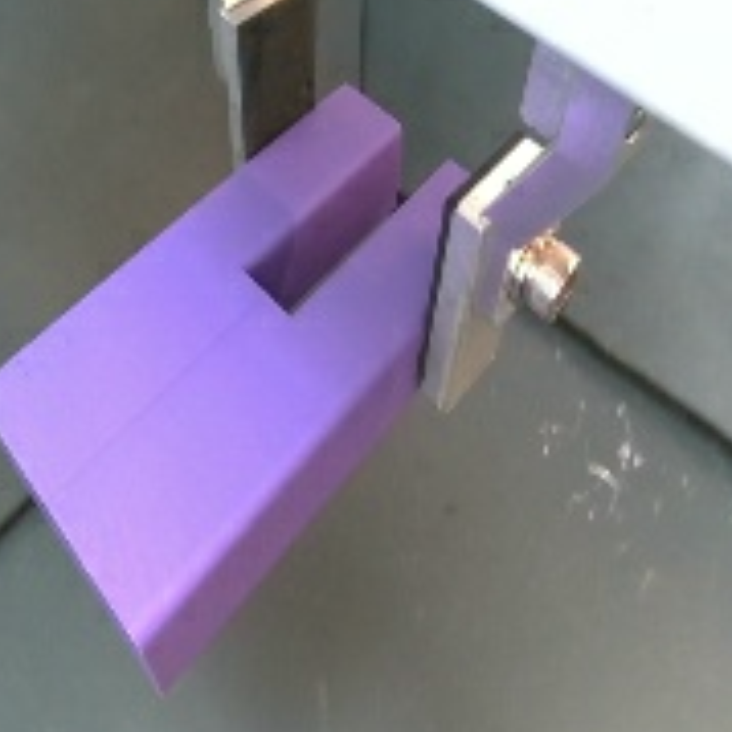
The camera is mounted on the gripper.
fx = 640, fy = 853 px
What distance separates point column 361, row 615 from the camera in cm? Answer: 25.0
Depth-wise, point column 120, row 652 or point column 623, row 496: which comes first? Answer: point column 120, row 652
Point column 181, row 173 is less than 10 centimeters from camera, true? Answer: no
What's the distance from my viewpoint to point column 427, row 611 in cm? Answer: 25.2
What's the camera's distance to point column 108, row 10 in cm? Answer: 27.5
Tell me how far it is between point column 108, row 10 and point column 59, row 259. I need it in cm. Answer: 8.6
